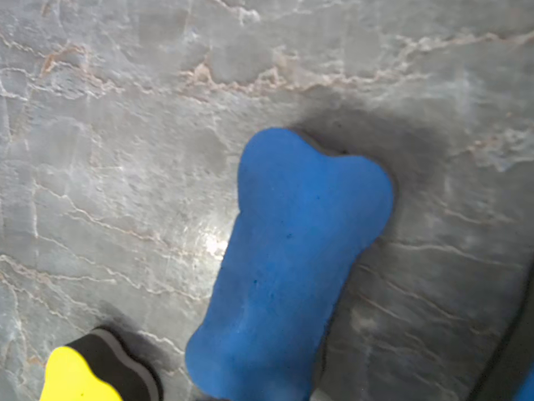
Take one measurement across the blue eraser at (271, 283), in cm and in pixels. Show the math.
Real size: about 6.3 cm
Opposite edges: (222, 397), (328, 156)
Size in pixels = sqrt((328 - 222)^2 + (397 - 156)^2) = 263 px
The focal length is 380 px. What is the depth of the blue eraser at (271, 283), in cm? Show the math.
Depth = focal length * real size / size in pixels = 380 * 6.3 / 263 = 9.1 cm
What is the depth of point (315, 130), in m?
0.105
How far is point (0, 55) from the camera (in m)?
0.157
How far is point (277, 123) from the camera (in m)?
0.109
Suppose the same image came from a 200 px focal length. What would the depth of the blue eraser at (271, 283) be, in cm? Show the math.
Depth = focal length * real size / size in pixels = 200 * 6.3 / 263 = 4.8 cm
